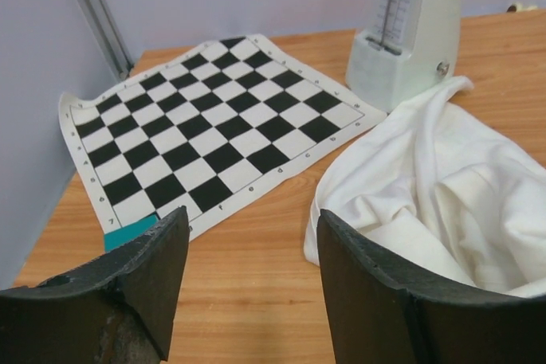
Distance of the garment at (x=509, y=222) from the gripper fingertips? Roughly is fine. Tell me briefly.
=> approx 144 millimeters
